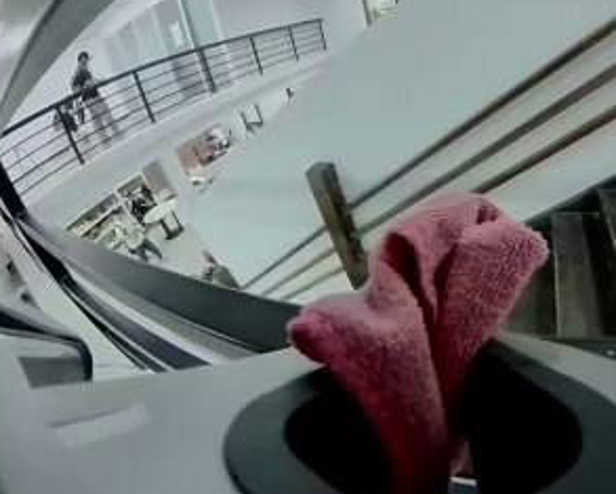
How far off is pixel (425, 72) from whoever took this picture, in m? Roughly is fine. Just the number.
1.23
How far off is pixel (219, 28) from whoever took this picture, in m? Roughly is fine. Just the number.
5.05
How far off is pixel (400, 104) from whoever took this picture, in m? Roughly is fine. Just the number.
1.41
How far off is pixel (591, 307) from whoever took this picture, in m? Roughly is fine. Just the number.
0.78
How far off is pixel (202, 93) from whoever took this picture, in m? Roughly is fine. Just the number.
5.36
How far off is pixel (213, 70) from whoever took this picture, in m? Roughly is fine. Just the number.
5.42
